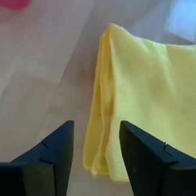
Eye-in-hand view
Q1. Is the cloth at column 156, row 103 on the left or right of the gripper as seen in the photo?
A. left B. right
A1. B. right

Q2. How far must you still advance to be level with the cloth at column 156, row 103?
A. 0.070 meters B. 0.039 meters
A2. A. 0.070 meters

